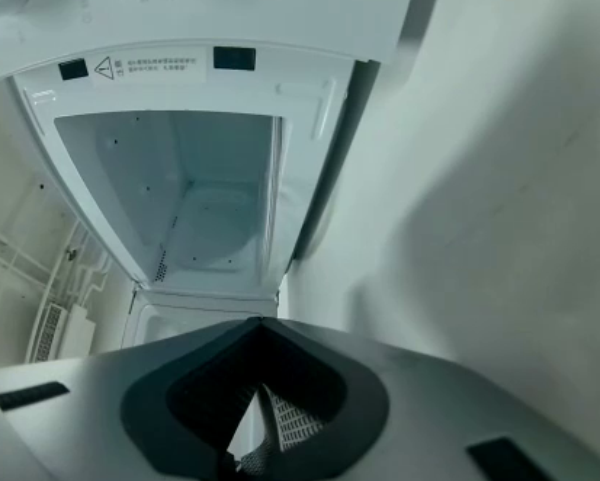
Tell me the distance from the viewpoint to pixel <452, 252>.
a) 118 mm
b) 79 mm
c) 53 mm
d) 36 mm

b) 79 mm

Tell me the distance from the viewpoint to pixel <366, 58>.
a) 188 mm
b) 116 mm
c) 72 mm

c) 72 mm

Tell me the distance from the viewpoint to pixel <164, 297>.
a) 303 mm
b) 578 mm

a) 303 mm

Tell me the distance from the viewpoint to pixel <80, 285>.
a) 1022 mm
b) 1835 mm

b) 1835 mm

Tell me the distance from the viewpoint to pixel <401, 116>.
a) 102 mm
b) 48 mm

a) 102 mm

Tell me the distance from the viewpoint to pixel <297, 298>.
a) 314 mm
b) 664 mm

a) 314 mm

